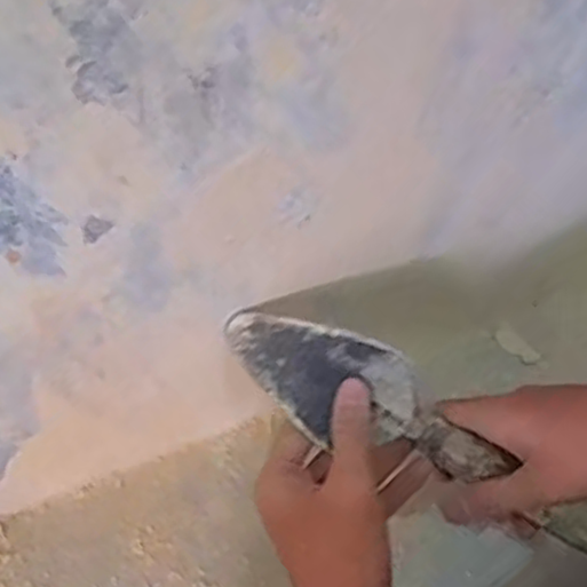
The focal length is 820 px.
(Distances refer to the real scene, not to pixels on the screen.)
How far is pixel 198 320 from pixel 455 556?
0.227 m

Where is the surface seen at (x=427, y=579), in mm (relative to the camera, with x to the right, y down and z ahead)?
(85, 182, 513)

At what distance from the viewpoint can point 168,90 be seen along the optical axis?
325mm

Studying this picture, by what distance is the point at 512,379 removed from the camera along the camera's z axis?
61.4 cm

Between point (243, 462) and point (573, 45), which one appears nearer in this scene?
point (573, 45)

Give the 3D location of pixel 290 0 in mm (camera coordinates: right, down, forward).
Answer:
(-2, -111, 321)

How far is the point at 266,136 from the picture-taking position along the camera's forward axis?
14.56 inches

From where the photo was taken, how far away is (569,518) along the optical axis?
459 millimetres

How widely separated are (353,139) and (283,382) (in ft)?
0.454

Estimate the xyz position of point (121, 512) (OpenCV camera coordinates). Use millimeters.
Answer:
(-110, 140, 513)

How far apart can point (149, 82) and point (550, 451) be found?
0.266m

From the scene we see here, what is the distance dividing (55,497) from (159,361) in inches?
5.00

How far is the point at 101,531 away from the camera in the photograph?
0.504 m

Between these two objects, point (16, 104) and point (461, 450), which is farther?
point (461, 450)

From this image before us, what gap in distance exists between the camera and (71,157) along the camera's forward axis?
1.064 feet

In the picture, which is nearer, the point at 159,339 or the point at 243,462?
the point at 159,339

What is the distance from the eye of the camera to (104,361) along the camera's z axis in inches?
17.14

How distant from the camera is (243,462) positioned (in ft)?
1.780

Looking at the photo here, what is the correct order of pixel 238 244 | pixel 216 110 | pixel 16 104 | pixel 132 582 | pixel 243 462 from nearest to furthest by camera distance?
pixel 16 104 → pixel 216 110 → pixel 238 244 → pixel 132 582 → pixel 243 462

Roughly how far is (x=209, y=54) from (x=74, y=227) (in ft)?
0.308

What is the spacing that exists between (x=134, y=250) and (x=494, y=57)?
0.197 metres

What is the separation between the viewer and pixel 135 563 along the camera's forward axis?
495mm

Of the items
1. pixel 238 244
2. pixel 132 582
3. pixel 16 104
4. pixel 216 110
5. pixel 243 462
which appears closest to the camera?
pixel 16 104
